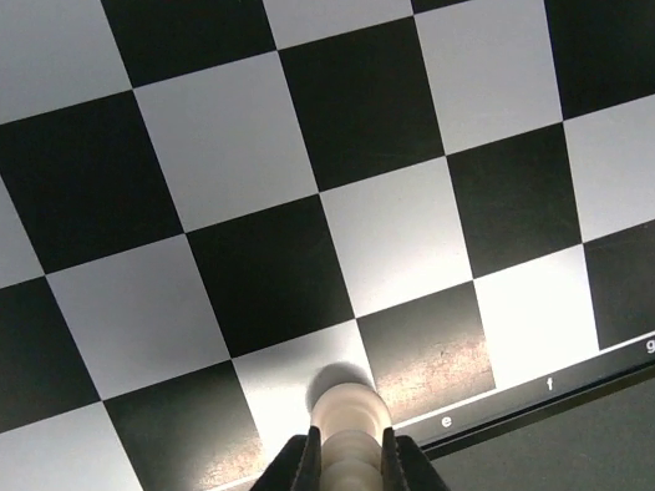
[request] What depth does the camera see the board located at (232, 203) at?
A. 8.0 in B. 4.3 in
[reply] B
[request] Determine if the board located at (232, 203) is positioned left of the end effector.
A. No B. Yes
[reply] B
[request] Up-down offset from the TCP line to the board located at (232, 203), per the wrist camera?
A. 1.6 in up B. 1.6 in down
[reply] A
